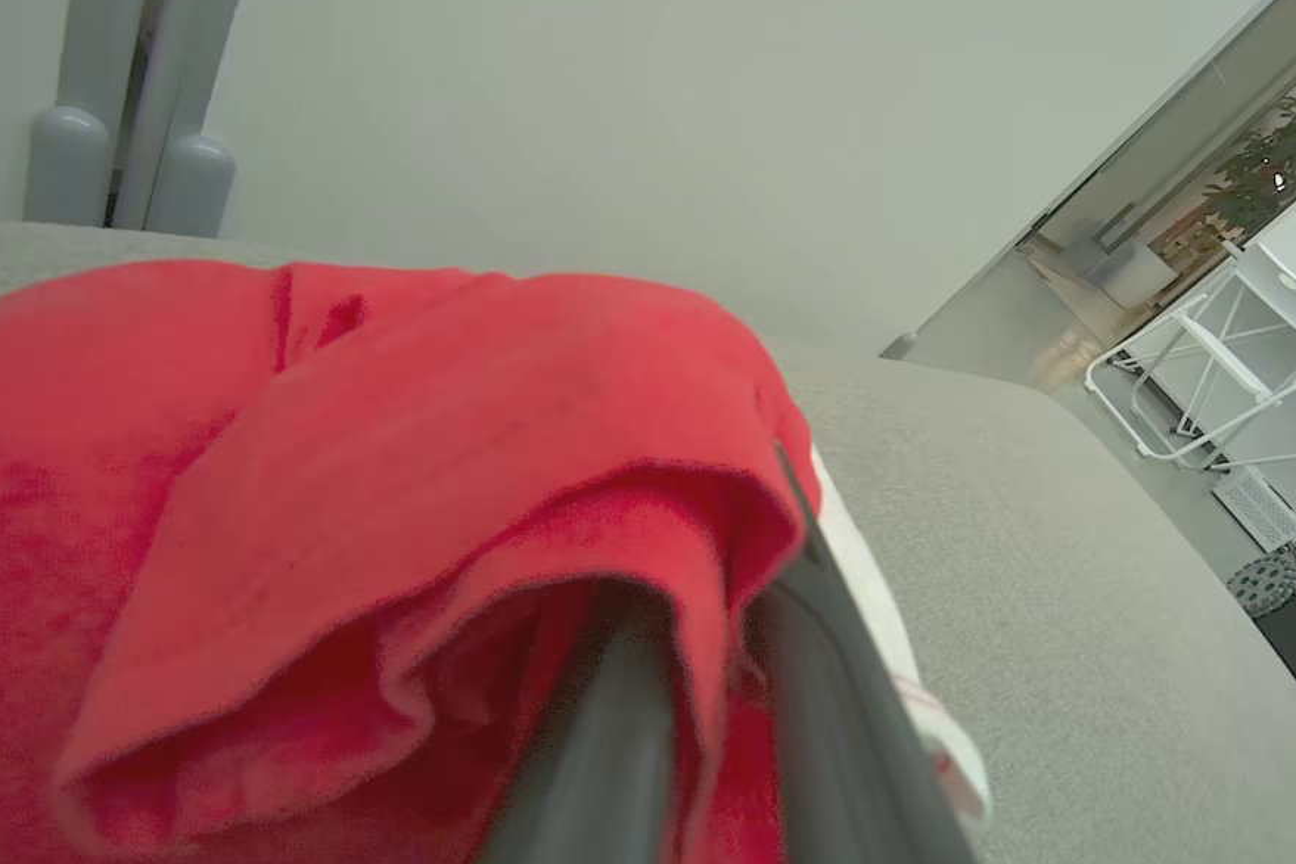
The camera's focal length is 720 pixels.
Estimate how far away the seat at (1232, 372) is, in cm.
260.9
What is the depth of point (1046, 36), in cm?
73.2
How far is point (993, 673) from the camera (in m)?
0.339
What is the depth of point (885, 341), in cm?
108.5
